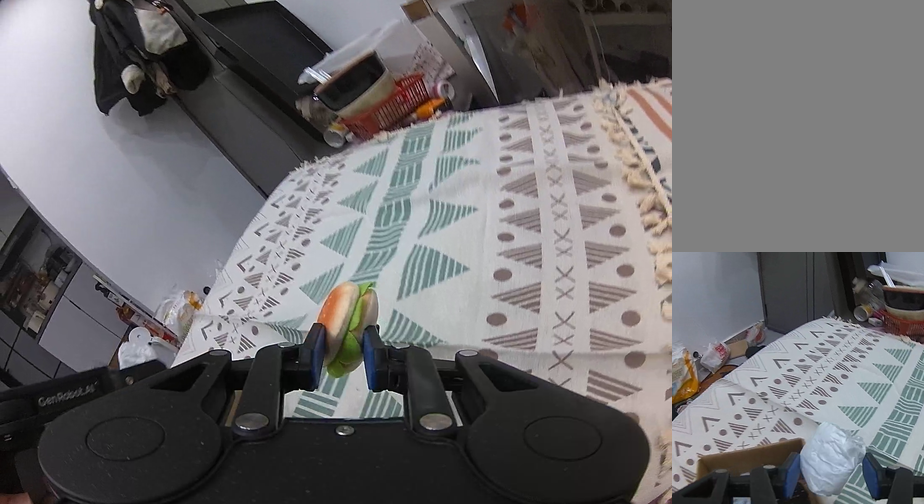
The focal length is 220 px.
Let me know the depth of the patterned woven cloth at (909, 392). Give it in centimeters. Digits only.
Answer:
44.2
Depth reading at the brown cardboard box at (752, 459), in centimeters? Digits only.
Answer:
28.1
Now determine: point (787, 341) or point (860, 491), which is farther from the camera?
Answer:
point (787, 341)
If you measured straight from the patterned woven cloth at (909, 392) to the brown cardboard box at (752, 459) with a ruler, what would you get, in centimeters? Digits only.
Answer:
35.7
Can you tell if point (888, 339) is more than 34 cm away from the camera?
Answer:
yes
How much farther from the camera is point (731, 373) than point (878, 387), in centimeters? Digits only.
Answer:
10.4
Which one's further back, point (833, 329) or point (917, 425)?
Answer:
point (833, 329)
